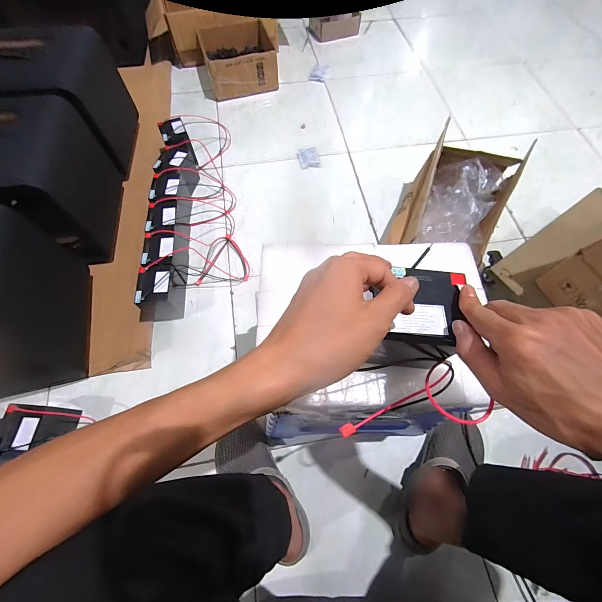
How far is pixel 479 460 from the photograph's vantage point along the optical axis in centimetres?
54.9

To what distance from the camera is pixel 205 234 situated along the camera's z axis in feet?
2.615

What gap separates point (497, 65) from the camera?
1.072m

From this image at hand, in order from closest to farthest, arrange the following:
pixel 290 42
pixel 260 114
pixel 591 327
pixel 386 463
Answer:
1. pixel 591 327
2. pixel 386 463
3. pixel 260 114
4. pixel 290 42

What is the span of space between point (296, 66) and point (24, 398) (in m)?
1.294

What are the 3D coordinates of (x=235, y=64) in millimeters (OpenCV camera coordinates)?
(-208, -755, 948)

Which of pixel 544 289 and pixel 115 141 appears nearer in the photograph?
pixel 544 289

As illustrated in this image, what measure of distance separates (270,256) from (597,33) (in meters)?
1.826

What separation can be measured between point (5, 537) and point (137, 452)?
62mm

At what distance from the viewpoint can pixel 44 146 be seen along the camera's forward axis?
0.578 metres

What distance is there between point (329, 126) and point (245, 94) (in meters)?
0.322

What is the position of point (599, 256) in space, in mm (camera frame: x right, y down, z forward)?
(510, -76, 508)

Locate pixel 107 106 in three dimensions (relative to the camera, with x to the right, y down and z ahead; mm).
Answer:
(-487, -490, 747)

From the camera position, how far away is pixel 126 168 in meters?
0.837

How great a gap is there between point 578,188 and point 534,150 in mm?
169

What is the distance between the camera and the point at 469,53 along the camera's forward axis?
1.094 meters

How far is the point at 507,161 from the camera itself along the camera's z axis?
26.18 inches

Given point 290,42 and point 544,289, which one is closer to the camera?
point 544,289

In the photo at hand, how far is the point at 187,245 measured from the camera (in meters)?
0.760

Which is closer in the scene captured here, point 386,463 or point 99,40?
point 386,463

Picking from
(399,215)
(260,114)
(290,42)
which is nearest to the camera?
(399,215)

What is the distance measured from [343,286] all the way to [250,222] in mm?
685

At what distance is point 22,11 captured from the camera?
34.60 inches
